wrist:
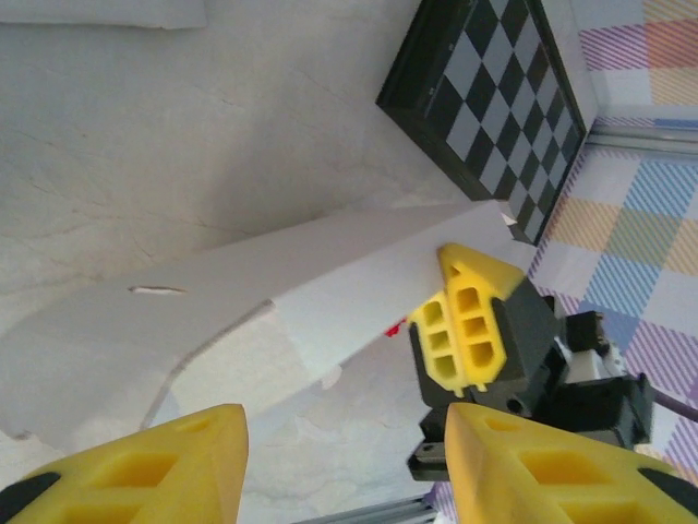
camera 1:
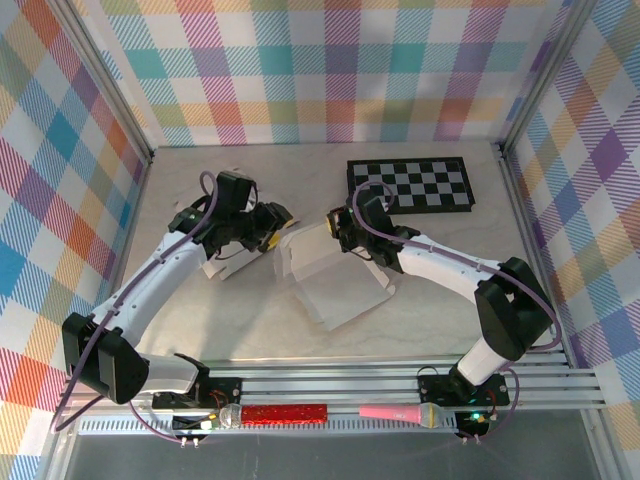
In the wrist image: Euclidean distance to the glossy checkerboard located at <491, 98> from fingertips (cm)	39.2
